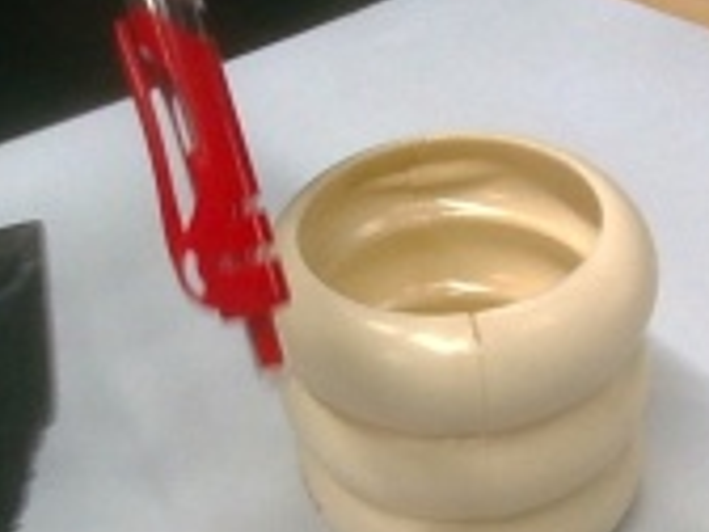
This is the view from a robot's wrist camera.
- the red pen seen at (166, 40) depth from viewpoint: 5 inches
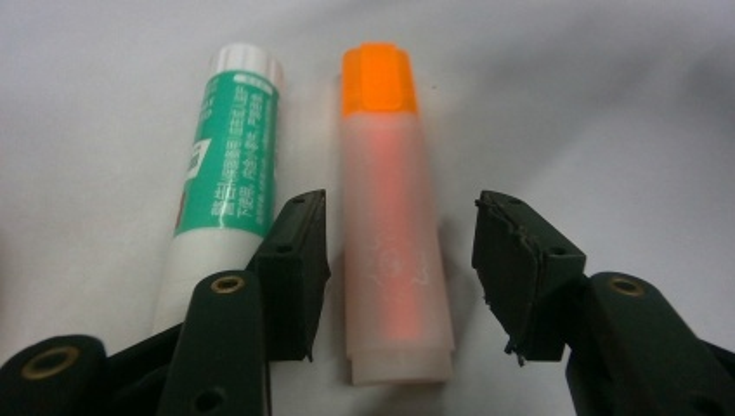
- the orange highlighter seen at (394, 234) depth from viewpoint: 4 inches
